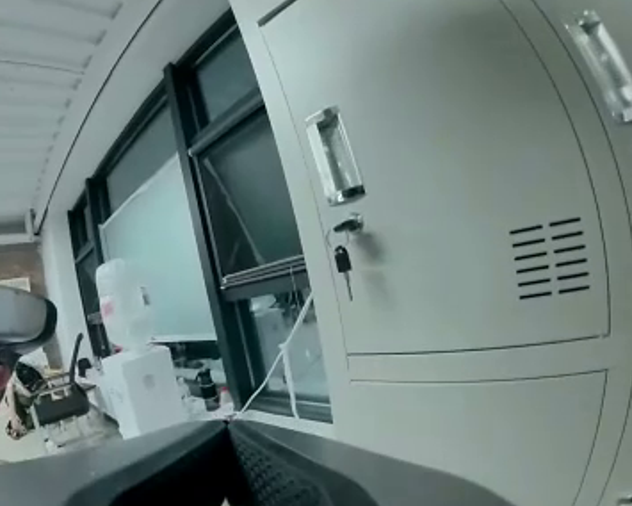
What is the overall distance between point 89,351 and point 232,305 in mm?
2709

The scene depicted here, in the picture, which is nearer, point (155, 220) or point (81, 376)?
point (155, 220)

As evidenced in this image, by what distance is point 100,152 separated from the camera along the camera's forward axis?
77.63 inches

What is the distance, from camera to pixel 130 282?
1109mm

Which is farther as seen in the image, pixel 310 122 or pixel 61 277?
pixel 61 277

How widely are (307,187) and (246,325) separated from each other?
4.193 feet

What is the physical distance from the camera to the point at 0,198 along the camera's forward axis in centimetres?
187.9

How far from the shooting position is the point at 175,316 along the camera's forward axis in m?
1.67

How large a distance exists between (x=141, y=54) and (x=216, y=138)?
0.84 meters

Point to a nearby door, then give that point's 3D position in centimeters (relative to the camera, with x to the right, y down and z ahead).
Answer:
(451,184), at (12.5, -6.3, 25.0)

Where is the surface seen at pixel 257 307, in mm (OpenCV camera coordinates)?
(-323, 304, 1471)

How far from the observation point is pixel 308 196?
1.033 feet

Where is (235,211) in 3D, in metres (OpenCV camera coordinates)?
(-0.427, -0.238, 1.432)

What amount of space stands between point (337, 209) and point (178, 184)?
1.59 metres

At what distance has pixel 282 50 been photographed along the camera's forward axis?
0.32 m

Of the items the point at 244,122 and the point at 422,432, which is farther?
the point at 244,122

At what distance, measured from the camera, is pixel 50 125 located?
1563 mm

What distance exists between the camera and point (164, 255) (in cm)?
169.1
